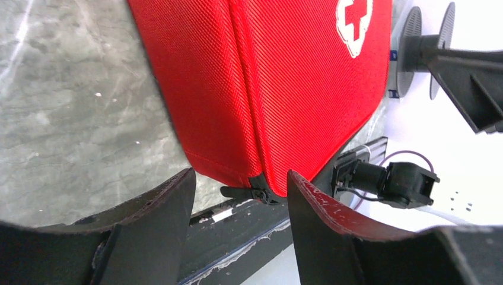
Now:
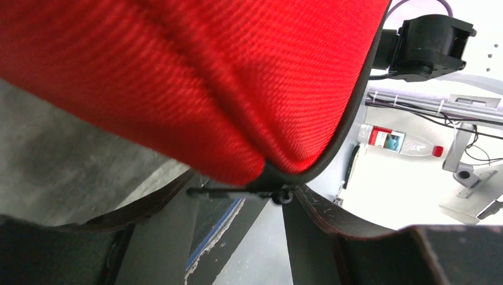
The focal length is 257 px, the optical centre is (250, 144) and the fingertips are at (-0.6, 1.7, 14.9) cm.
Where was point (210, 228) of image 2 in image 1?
[225, 253]
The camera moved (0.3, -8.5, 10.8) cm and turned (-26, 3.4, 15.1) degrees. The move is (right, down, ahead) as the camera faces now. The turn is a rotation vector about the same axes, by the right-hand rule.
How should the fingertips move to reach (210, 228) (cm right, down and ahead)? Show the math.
Same point in image 1: (225, 253)
Lens distortion: small
Corrected for the turn = (225, 253) rotated by (26, -3.4, -15.1) degrees = (224, 136)
Parallax in y = 136 - 228 = -92 px
Pixels from centre = 136 - 144 = -8 px
Depth = (focal length * move down - pixels from centre * move ahead) / parallax = (257 * (-8.5) - (-8) * 10.8) / (-92) = (-2184.5 - (-86.4)) / (-92) = -2098.1 / (-92) = 22.8 cm
Right of the camera = (x - centre x) * depth / focal length = (210 - 250) * 22.8 / 257 = -3.5 cm
Down from the camera = (y - centre y) * depth / focal length = (228 - 144) * 22.8 / 257 = 7.5 cm
From the fingertips = (right, down, depth) - fingertips = (-3.5, 7.5, 22.8) - (-0.6, 1.7, 14.9) = (-2.9, 5.8, 7.9) cm
Would the fingertips close on that exact spot? no
